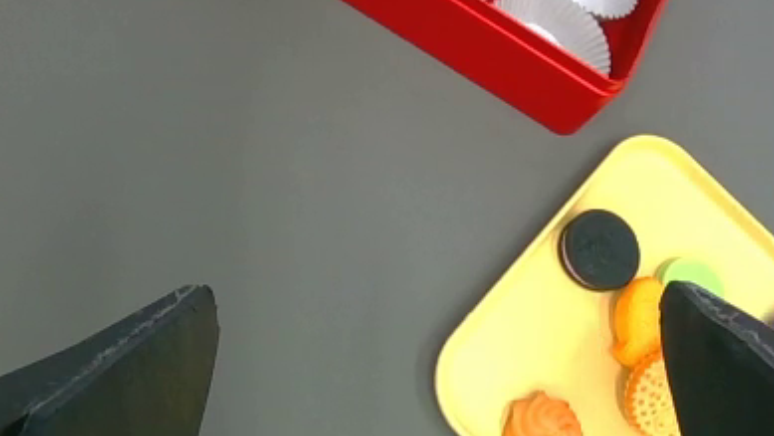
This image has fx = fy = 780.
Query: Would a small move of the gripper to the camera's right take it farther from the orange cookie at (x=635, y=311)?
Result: no
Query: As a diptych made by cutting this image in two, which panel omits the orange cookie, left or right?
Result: left
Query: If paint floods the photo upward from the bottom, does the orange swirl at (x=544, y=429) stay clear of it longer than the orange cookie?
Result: no
